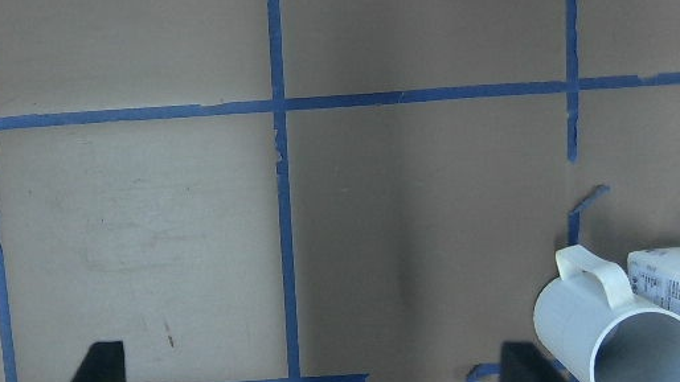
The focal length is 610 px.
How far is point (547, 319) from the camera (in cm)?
49.8
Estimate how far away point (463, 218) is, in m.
0.51
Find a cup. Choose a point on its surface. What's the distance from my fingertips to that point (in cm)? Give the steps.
Where the fingertips would meet: pixel (307, 357), depth ≈ 16.0 cm
Cup: pixel (598, 312), depth ≈ 44.3 cm
Forward = object depth - fingertip depth = 44.3 - 16.0 = 28.3 cm
Right of the fingertips ≈ 23.2 cm
Down from the fingertips ≈ 6.9 cm
Straight-line distance = √(forward² + right² + down²) = √(28.3² + 23.2² + 6.9²) = 37.2 cm
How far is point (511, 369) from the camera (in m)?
0.14
